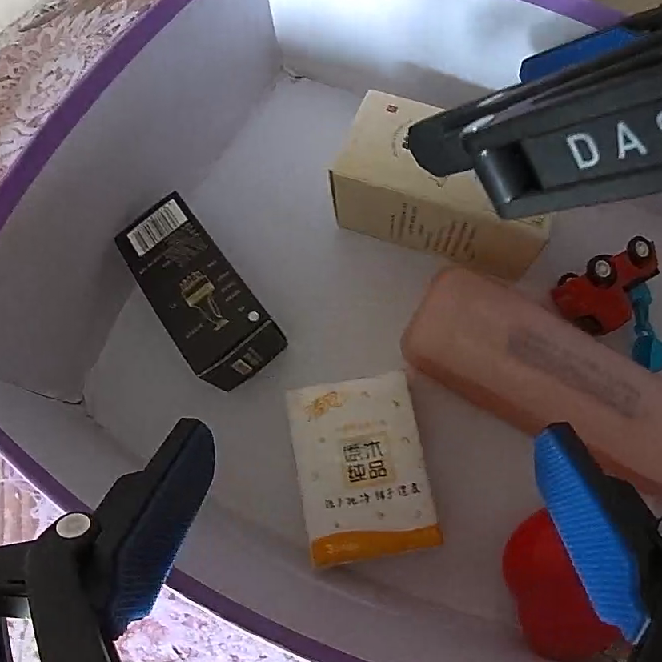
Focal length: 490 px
open gripper how much for the tissue pack (centimeters)?

5.0 cm

Measure the straight-line distance from the box at [93, 94] to the carton at [201, 290]. (in centimeters)

9.3 cm

How far off is the tissue pack at [365, 467] from the case at [549, 383] (centimeters)?

8.2 cm

